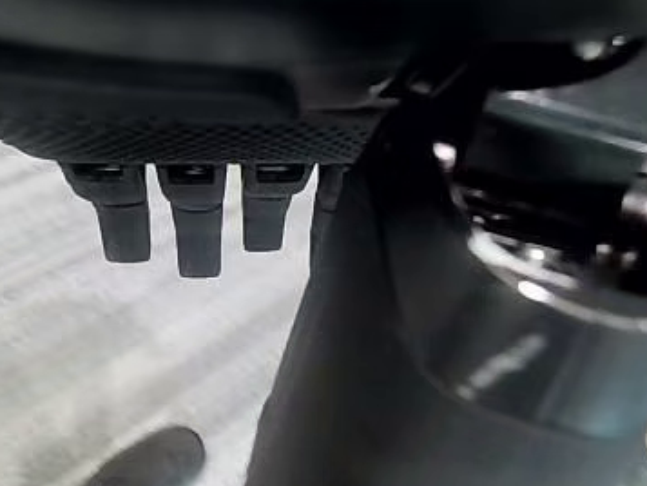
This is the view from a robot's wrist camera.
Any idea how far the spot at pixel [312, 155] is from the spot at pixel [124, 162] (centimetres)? about 3.6 cm
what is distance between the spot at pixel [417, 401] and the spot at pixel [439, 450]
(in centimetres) about 0.6 cm
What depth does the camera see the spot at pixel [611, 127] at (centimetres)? about 6.1 cm
